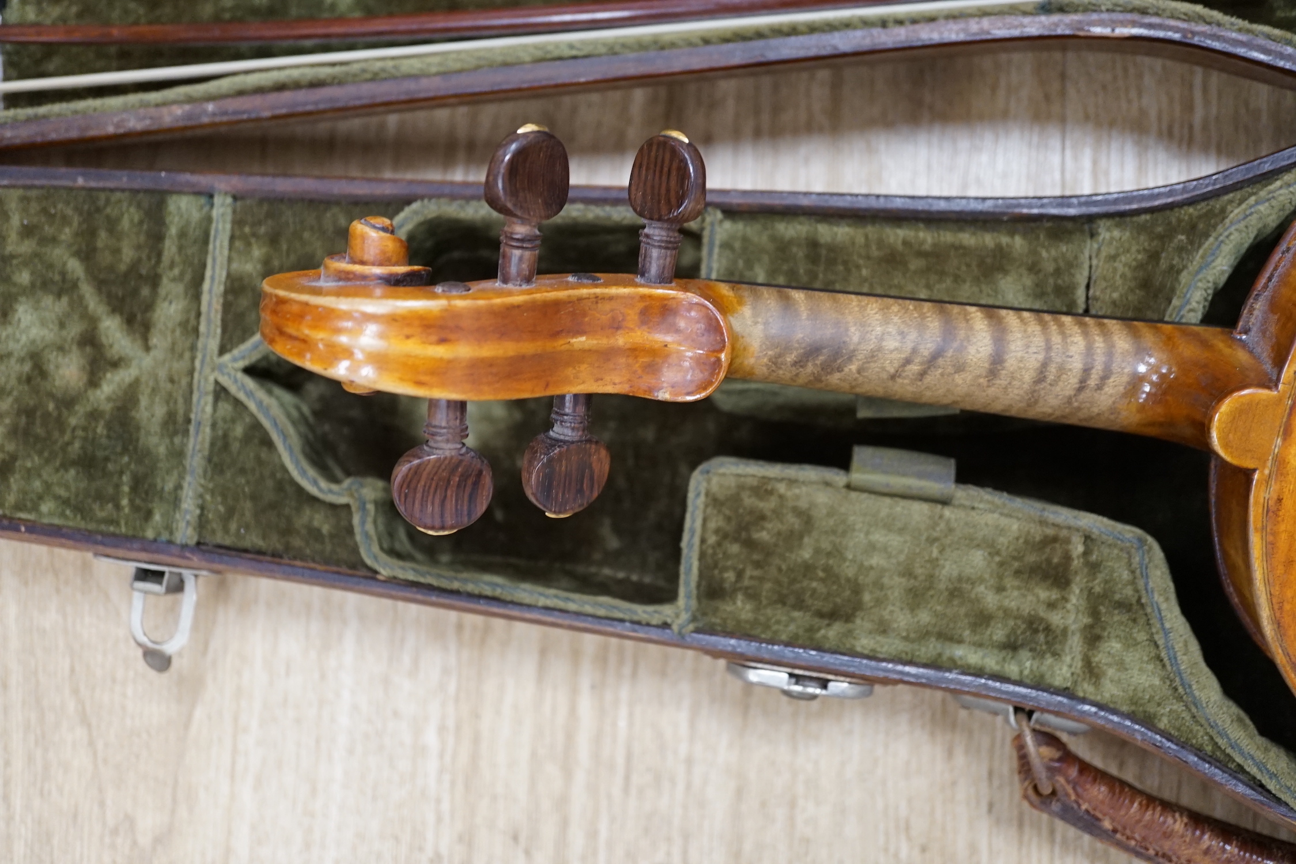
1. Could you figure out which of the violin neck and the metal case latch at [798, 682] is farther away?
the metal case latch
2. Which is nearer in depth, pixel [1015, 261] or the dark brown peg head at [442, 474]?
the dark brown peg head at [442, 474]
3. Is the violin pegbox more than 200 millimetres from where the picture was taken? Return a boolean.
true
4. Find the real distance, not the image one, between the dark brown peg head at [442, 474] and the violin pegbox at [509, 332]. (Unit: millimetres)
34 millimetres
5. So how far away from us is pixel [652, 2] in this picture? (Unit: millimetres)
368 millimetres
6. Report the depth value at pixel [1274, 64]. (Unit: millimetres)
340 millimetres
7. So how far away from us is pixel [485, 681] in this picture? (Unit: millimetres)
451 millimetres
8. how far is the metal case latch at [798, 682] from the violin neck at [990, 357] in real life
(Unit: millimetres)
118 millimetres
